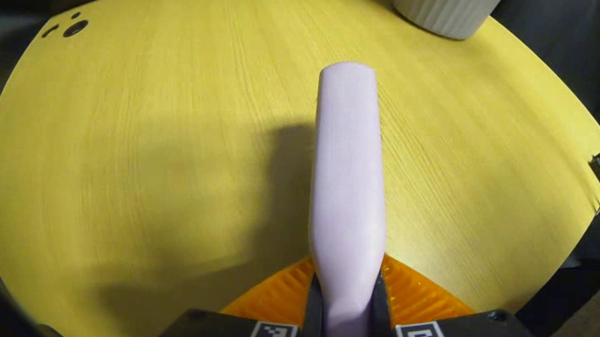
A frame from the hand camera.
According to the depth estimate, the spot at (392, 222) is 210 mm from the camera.
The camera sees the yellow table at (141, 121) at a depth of 227 mm.
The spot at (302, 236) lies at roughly 197 mm from the camera.
